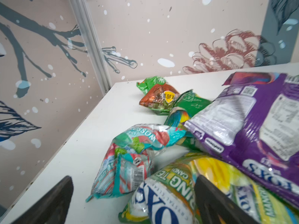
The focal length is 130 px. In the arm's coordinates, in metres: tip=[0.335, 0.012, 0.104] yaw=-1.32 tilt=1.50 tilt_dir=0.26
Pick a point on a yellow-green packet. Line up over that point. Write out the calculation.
Yellow-green packet: at (167, 186)
Going straight down, the gripper lands at: (141, 208)
Offset right in the picture ≈ 0.027 m
Offset up in the picture ≈ 0.008 m
Picture right, in the arm's axes = (cos(yaw), sin(yaw)) = (cos(-1.32), sin(-1.32)) = (0.248, -0.969)
Picture up, in the arm's axes = (-sin(yaw), cos(yaw)) = (0.969, 0.248)
Move = offset right × picture right + offset up × picture up = 0.027 × (0.248, -0.969) + 0.008 × (0.969, 0.248) = (0.014, -0.024) m
Target = tip + move = (0.335, 0.012) + (0.014, -0.024) = (0.349, -0.012) m
Length of the move = √(0.014² + (-0.024)²) = 0.028 m
Lined up to begin with (within 0.02 m)? 0.028 ≥ 0.02, so no
